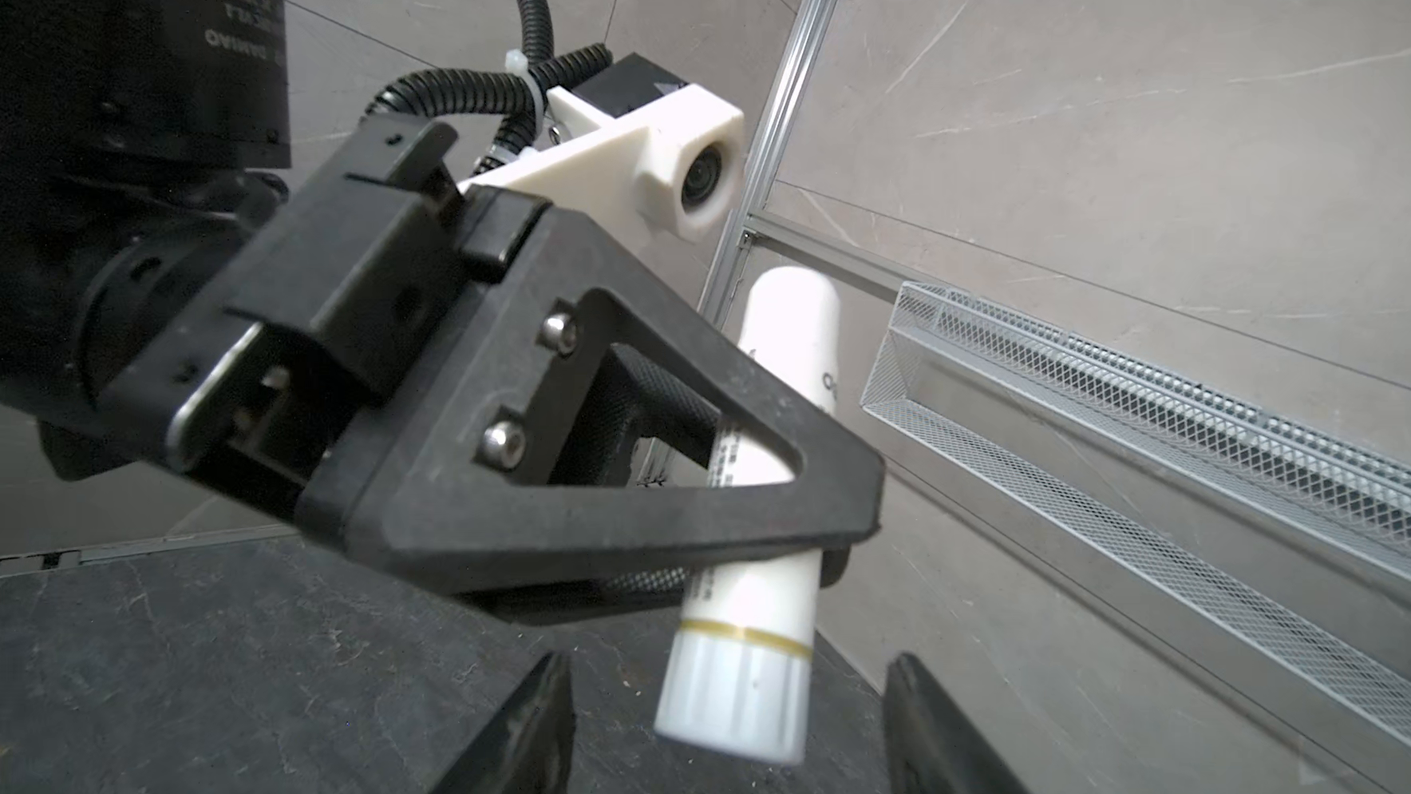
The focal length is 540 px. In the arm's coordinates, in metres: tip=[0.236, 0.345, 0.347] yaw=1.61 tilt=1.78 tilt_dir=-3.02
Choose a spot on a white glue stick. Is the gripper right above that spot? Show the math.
White glue stick: at (742, 649)
Where the gripper would land: (726, 675)
Gap right in the image: about 0.000 m
Gap up in the image: about -0.005 m, ignoring height (the point only appears above the landing spot because of the viewpoint)
Image right, in the arm's axes = (cos(yaw), sin(yaw)) = (cos(1.61), sin(1.61)) = (-0.039, 0.999)
Image up, in the arm's axes = (-sin(yaw), cos(yaw)) = (-0.999, -0.039)
Move = gap right * image right + gap up * image up = 0.000 * (-0.039, 0.999) + (-0.005) * (-0.999, -0.039) = (0.005, 0.000) m
Goal = tip + move = (0.236, 0.345) + (0.005, 0.000) = (0.241, 0.345) m
Length of the move = sqrt(0.005^2 + 0.000^2) = 0.005 m
Lined up (within 0.02 m)? 0.005 < 0.02, so yes
